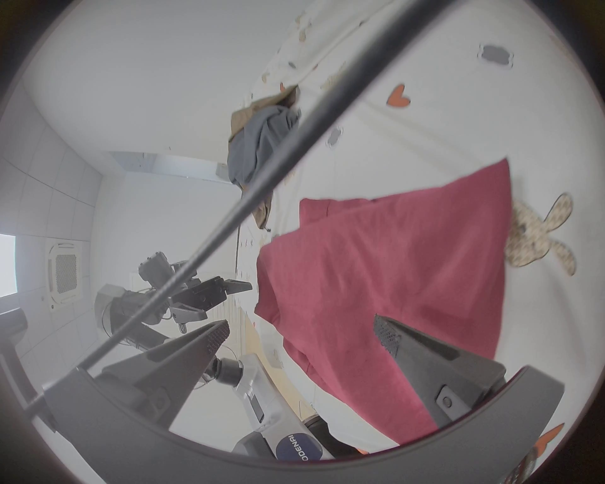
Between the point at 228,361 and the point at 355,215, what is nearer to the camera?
the point at 355,215

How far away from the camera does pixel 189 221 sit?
2560mm

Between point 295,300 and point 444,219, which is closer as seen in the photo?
point 444,219

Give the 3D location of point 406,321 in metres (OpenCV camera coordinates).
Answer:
(0.069, 0.052, 0.090)

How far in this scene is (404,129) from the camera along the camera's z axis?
0.467 ft

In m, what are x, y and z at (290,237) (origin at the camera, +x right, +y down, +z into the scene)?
(-0.015, -0.008, 0.216)

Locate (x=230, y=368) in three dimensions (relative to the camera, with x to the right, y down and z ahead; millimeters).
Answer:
(-212, 373, 391)

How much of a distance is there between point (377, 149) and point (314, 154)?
16.3 cm

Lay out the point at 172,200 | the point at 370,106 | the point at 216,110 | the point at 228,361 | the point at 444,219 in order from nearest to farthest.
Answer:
the point at 444,219 < the point at 370,106 < the point at 228,361 < the point at 216,110 < the point at 172,200

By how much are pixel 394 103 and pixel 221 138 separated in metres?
1.725

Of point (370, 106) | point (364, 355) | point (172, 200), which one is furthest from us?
point (172, 200)

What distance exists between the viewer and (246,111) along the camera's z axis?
40.8cm

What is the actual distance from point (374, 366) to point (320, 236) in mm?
128

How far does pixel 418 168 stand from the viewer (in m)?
0.133

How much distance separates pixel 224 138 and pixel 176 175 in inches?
86.64

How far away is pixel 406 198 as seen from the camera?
0.333ft

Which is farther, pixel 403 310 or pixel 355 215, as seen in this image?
pixel 355 215

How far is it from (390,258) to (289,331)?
0.517ft

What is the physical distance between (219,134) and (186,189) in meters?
2.012

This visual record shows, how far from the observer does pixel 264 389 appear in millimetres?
332

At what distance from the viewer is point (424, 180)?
129 millimetres

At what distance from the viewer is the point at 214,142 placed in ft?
4.605

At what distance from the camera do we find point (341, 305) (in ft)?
0.446
